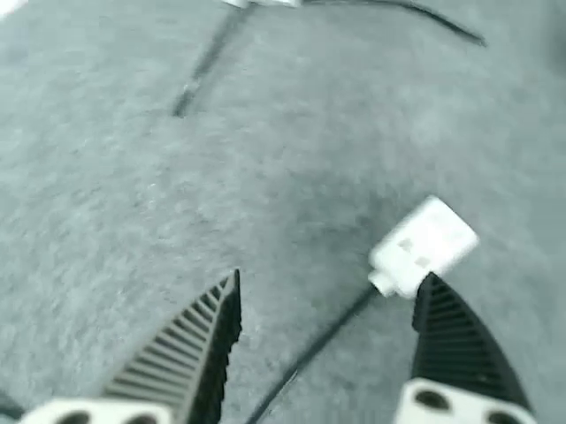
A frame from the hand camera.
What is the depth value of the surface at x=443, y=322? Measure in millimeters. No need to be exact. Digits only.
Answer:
99
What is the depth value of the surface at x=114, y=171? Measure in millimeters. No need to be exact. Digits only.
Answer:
281
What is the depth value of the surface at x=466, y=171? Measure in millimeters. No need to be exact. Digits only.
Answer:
235
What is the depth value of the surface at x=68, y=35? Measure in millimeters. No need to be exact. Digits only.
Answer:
327
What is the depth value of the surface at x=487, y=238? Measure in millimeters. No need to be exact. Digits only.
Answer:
223
